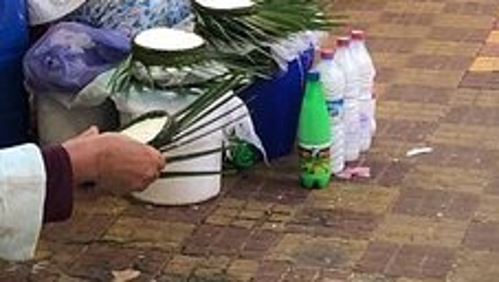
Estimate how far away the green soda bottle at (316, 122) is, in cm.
525.4
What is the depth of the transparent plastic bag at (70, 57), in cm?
532.4
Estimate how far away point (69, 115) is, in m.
5.35
